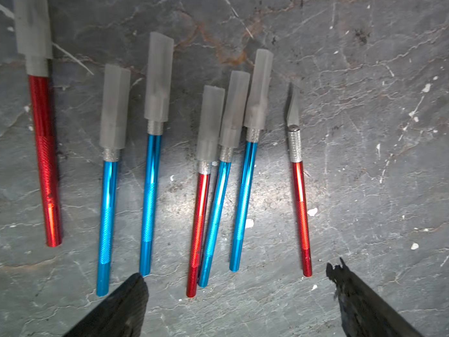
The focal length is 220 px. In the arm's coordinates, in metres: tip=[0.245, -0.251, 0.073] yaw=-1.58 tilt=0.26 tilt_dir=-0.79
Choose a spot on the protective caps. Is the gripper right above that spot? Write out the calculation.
Protective caps: at (158, 78)
Where the gripper would land: (227, 216)
Error right in the picture ≈ -0.035 m
Error up in the picture ≈ 0.085 m
Picture right, in the arm's axes = (cos(yaw), sin(yaw)) = (cos(-1.58), sin(-1.58)) = (-0.009, -1.000)
Picture up, in the arm's axes = (-sin(yaw), cos(yaw)) = (1.000, -0.009)
Move = error right · picture right + error up · picture up = -0.035 · (-0.009, -1.000) + 0.085 · (1.000, -0.009) = (0.085, 0.034) m
Target = tip + move = (0.245, -0.251) + (0.085, 0.034) = (0.330, -0.217) m
Length of the move = √(0.085² + 0.034²) = 0.092 m
Lined up (within 0.02 m)? 0.092 ≥ 0.02, so no
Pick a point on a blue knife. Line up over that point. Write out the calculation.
Blue knife: at (243, 198)
Where the gripper would land: (227, 216)
Error right in the picture ≈ 0.011 m
Error up in the picture ≈ 0.015 m
Picture right, in the arm's axes = (cos(yaw), sin(yaw)) = (cos(-1.58), sin(-1.58)) = (-0.009, -1.000)
Picture up, in the arm's axes = (-sin(yaw), cos(yaw)) = (1.000, -0.009)
Move = error right · picture right + error up · picture up = 0.011 · (-0.009, -1.000) + 0.015 · (1.000, -0.009) = (0.015, -0.011) m
Target = tip + move = (0.245, -0.251) + (0.015, -0.011) = (0.260, -0.262) m
Length of the move = √(0.015² + (-0.011)²) = 0.019 m
Lined up already (within 0.02 m)? 0.019 < 0.02, so yes
